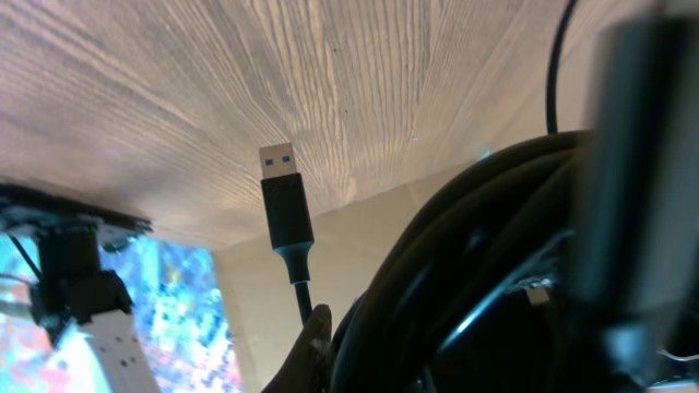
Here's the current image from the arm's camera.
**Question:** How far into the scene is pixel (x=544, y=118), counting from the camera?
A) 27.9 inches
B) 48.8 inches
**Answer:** A

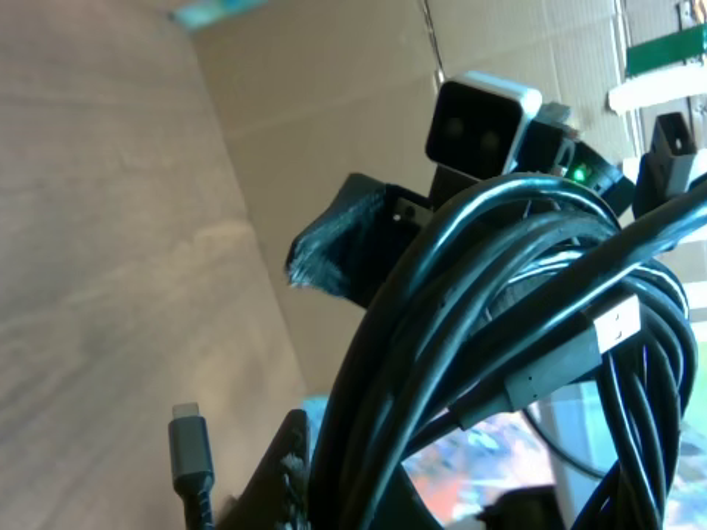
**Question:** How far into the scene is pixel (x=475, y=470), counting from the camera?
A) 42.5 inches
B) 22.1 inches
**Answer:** A

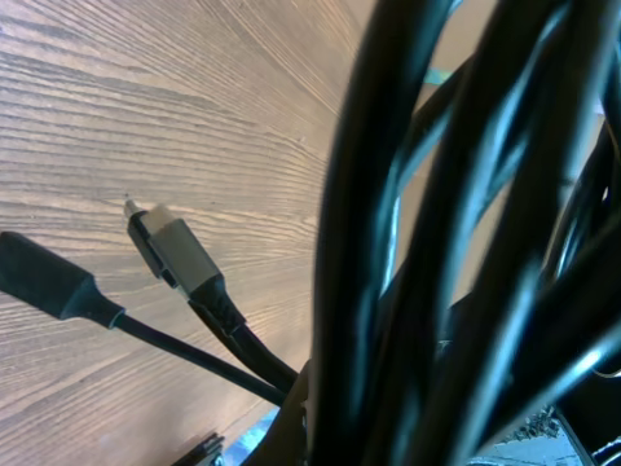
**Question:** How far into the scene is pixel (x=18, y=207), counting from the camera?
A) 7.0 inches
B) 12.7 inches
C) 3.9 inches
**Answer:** B

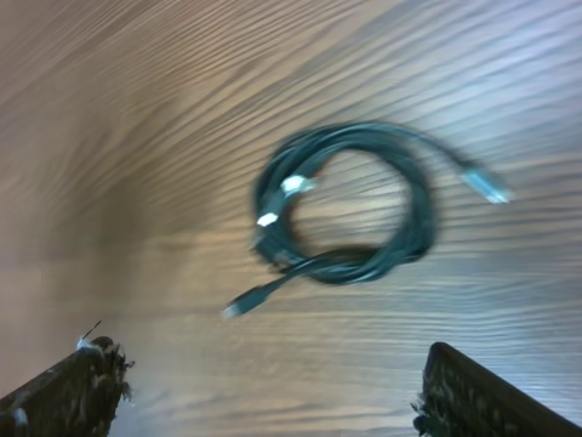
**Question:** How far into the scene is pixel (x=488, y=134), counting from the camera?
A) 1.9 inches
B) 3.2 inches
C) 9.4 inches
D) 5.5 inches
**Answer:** C

